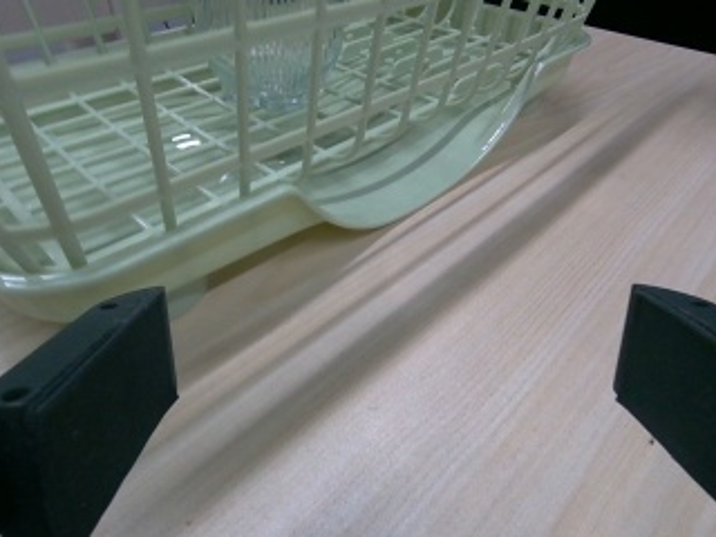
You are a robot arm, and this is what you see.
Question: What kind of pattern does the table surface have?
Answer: It has a light wood grain pattern with fine streaks.

Question: Guess how far the surface at <305, 265> is from the lens. Report lengths in mm. Tell me briefly.
Answer: Close to 227 millimeters.

Question: Which is the more distant of the surface at <500, 439> and the surface at <665, 168>? Tell me briefly.
Answer: The surface at <665, 168>, it's more distant.

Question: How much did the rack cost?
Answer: Can't tell from the photo.

Question: Compute the depth difference, the surface at <553, 151> minus the basket @ <108, 269>. Report lengths in mm. Tell me briefly.
Answer: My estimate is 172 millimeters.

Question: As seen in the photo, which lies farther from the camera: the surface at <488, 283> or the surface at <495, 77>? Tell me briefly.
Answer: The surface at <495, 77> is more distant.

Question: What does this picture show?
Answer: A pale green plastic rack with a clear ribbed glass inside sits on a light wooden surface, with two dark gripper fingers at the sides of the view.

